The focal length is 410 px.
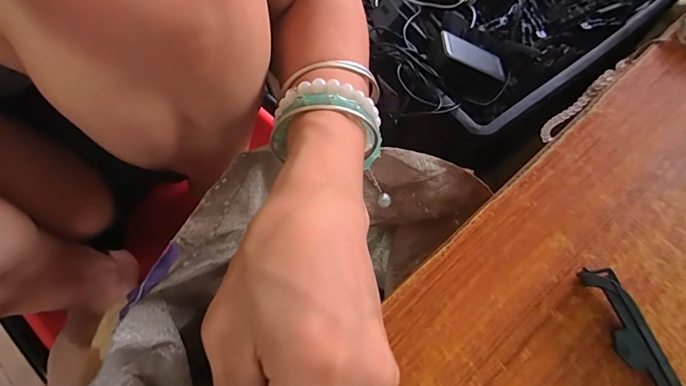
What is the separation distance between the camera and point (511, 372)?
0.21m

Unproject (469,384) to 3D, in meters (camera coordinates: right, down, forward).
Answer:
(0.063, 0.097, 0.205)

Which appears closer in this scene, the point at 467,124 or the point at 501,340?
the point at 501,340

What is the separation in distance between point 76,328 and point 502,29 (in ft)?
2.50

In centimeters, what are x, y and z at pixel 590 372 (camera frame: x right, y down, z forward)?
(12.5, 9.2, 20.9)

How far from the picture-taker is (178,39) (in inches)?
5.93

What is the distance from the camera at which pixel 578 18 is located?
0.74 m

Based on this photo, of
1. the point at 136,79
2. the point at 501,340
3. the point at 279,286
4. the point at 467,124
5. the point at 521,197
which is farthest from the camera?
the point at 467,124

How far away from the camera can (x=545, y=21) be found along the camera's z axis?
749 millimetres

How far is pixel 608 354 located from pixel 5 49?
0.31 metres

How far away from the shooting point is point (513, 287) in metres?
0.23

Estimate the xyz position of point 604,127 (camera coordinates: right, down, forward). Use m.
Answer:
(0.164, -0.041, 0.265)

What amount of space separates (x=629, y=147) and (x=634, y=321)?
11.0 centimetres

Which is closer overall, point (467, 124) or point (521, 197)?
point (521, 197)

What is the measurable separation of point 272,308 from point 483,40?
0.68 meters

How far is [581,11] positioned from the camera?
747mm

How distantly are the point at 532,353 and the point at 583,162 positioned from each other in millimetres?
120

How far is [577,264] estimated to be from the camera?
9.07 inches

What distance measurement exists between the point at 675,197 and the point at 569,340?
111mm

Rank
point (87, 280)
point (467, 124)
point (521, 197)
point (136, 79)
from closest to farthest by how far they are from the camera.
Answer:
point (136, 79) → point (521, 197) → point (87, 280) → point (467, 124)

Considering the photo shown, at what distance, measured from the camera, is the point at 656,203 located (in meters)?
0.24

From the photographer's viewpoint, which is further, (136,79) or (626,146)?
(626,146)

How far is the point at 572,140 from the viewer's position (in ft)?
0.86
